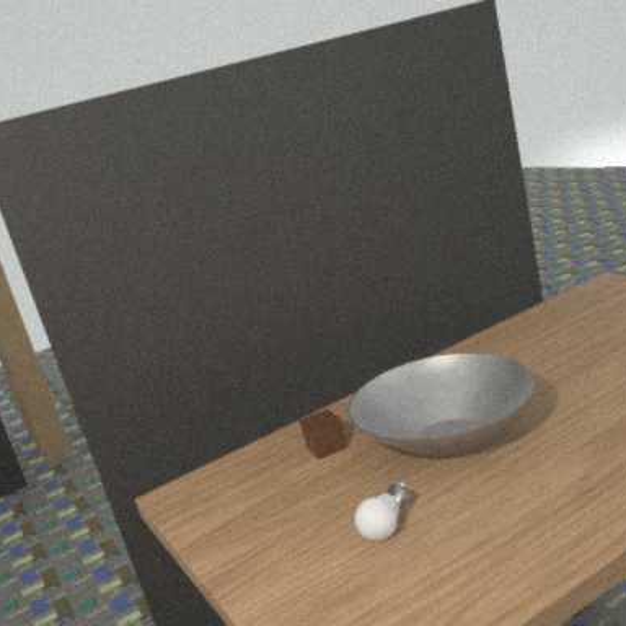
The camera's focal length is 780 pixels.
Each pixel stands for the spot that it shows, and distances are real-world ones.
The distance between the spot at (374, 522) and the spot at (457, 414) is 0.280 meters.
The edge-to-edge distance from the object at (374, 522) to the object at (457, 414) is 0.048 meters.
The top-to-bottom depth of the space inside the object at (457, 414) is 0.064 meters.
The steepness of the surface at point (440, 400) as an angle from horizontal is 38°.
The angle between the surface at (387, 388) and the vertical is 43°.
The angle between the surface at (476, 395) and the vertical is 51°.
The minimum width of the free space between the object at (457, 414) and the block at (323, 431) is 0.026 meters.
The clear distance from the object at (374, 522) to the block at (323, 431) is 0.169 meters.
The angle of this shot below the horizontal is 18°.
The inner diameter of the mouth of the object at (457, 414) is 0.232 meters.
